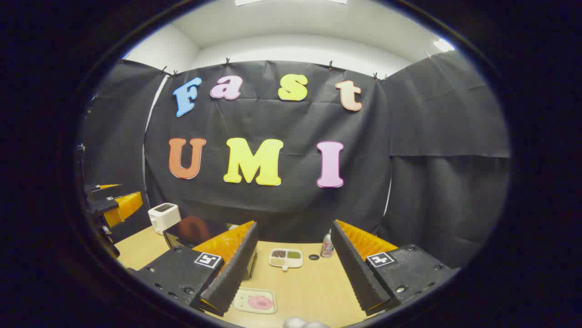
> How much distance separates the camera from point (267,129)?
I'd say 82.7 centimeters.
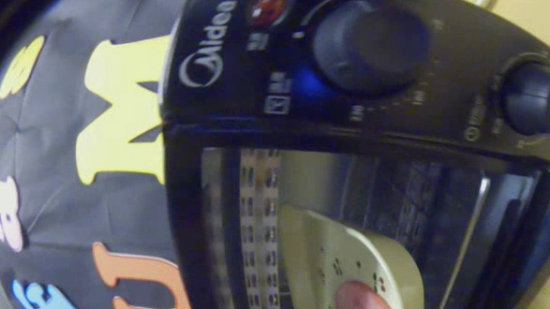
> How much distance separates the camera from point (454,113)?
I'd say 9.3 centimeters.
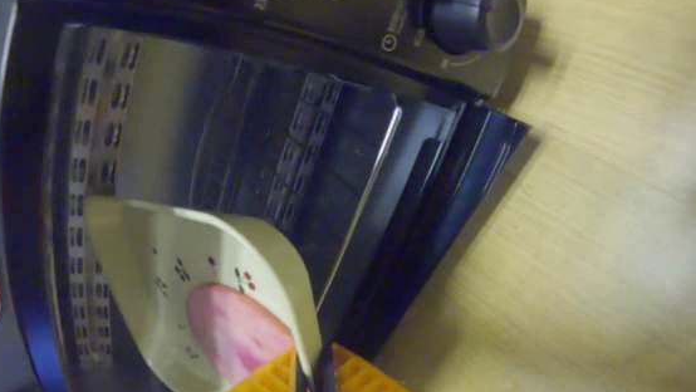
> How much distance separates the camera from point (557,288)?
I'd say 17.4 centimeters.
